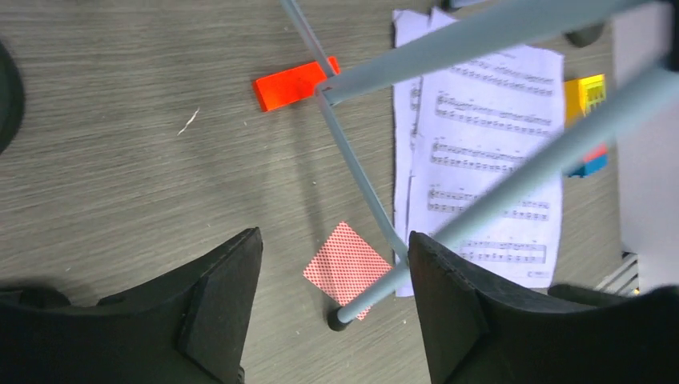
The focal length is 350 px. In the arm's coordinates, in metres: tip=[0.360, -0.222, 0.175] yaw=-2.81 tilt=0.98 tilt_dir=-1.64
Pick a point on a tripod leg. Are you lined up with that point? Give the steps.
Tripod leg: pixel (448, 232)
Where the gripper would land if lowered vertically: (240, 214)
Offset right in the image ≈ 0.064 m
Offset up in the image ≈ -0.002 m
Image right, in the arm's axes = (cos(yaw), sin(yaw)) = (cos(-2.81), sin(-2.81)) = (-0.946, -0.326)
Image up, in the arm's axes = (-sin(yaw), cos(yaw)) = (0.326, -0.946)
Move = offset right · image right + offset up · image up = 0.064 · (-0.946, -0.326) + (-0.002) · (0.326, -0.946) = (-0.061, -0.019) m
Target = tip + move = (0.360, -0.222) + (-0.061, -0.019) = (0.299, -0.241) m
Length of the move = √((-0.061)² + (-0.019)²) = 0.064 m
Lined up (within 0.02 m)? 0.064 ≥ 0.02, so no
